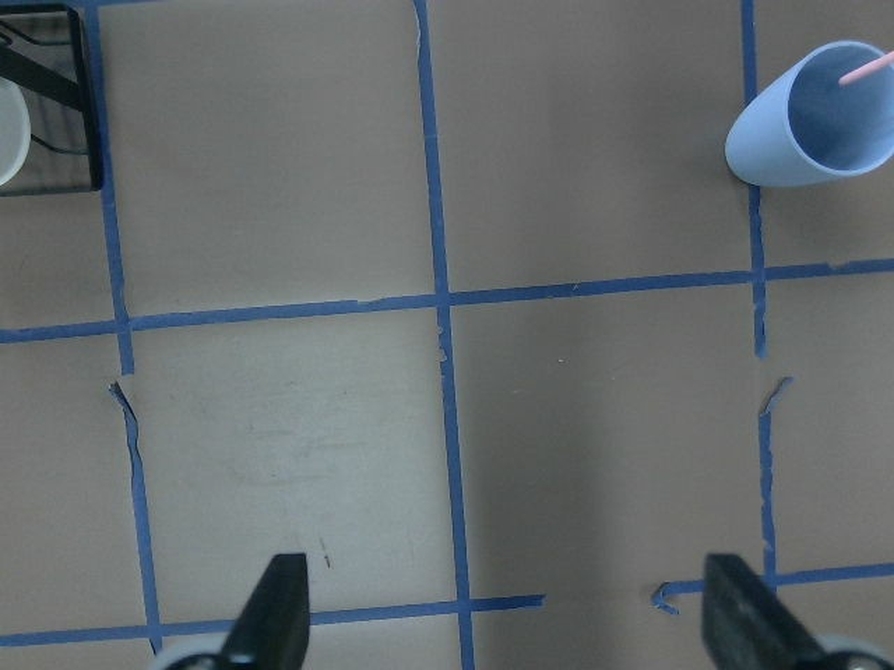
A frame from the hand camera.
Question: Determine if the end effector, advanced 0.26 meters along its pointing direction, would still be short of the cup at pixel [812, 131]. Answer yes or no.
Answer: yes

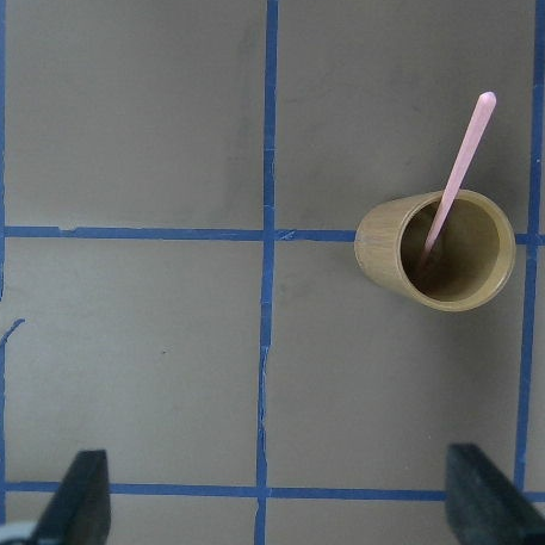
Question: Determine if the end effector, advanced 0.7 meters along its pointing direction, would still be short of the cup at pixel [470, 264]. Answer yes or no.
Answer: no

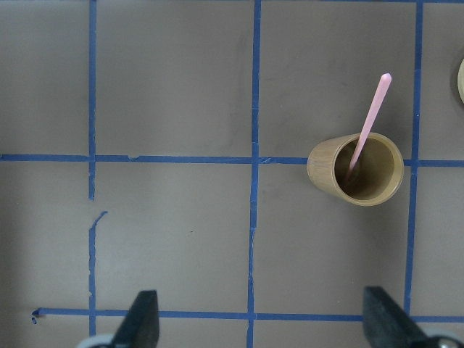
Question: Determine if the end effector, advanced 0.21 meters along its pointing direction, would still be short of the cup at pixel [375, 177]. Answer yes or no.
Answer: yes

